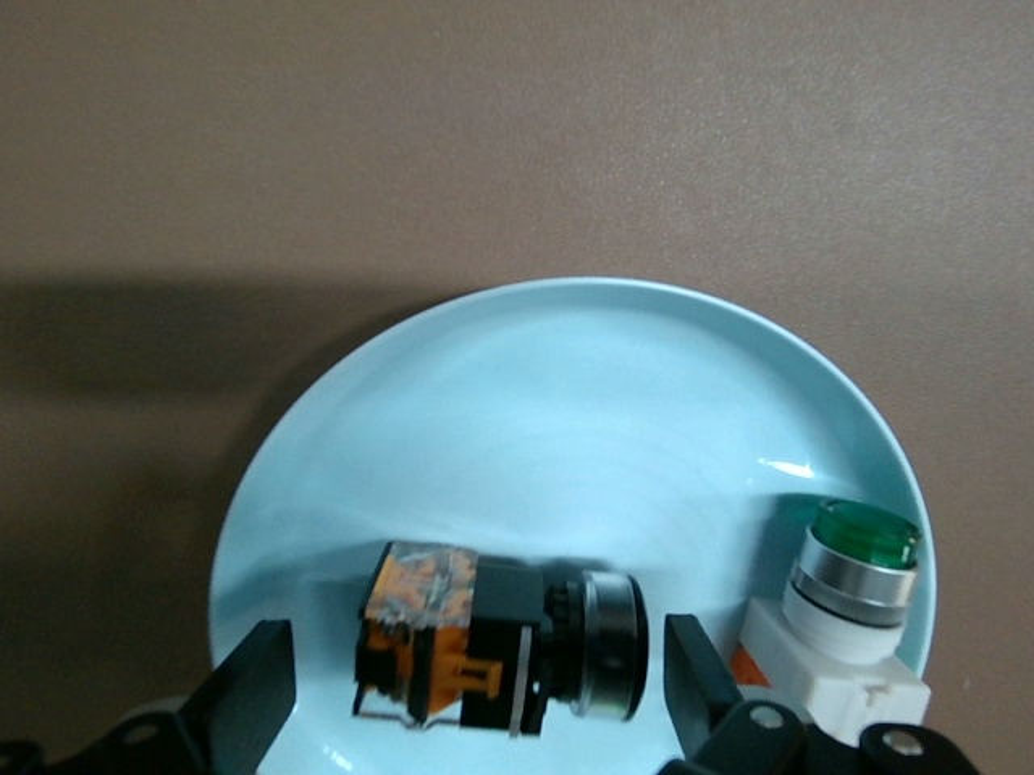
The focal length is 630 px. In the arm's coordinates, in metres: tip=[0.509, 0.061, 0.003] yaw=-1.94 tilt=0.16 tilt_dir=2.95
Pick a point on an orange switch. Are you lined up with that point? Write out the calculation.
Orange switch: at (501, 643)
Going straight down, the gripper lands at: (483, 630)
Gap right in the picture ≈ 0.005 m
Gap up in the picture ≈ 0.012 m (measured in the arm's xy plane; from this camera angle, the point appears below the landing spot)
Picture right, in the arm's axes = (cos(yaw), sin(yaw)) = (cos(-1.94), sin(-1.94)) = (-0.361, -0.933)
Picture up, in the arm's axes = (-sin(yaw), cos(yaw)) = (0.933, -0.361)
Move = gap right * picture right + gap up * picture up = 0.005 * (-0.361, -0.933) + 0.012 * (0.933, -0.361) = (0.009, -0.009) m
Target = tip + move = (0.509, 0.061) + (0.009, -0.009) = (0.518, 0.052) m
Length of the move = sqrt(0.009^2 + (-0.009)^2) = 0.013 m
Lined up (within 0.02 m)? 0.013 < 0.02, so yes
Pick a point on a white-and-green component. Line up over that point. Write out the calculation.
White-and-green component: at (840, 606)
Going straight down, the gripper lands at: (483, 630)
Gap right in the picture ≈ 0.086 m
Gap up in the picture ≈ 0.012 m
Picture right, in the arm's axes = (cos(yaw), sin(yaw)) = (cos(-1.94), sin(-1.94)) = (-0.361, -0.933)
Picture up, in the arm's axes = (-sin(yaw), cos(yaw)) = (0.933, -0.361)
Move = gap right * picture right + gap up * picture up = 0.086 * (-0.361, -0.933) + 0.012 * (0.933, -0.361) = (-0.020, -0.085) m
Target = tip + move = (0.509, 0.061) + (-0.020, -0.085) = (0.489, -0.024) m
Length of the move = sqrt((-0.020)^2 + (-0.085)^2) = 0.087 m
Lined up already (within 0.02 m)? 0.087 >= 0.02, so no
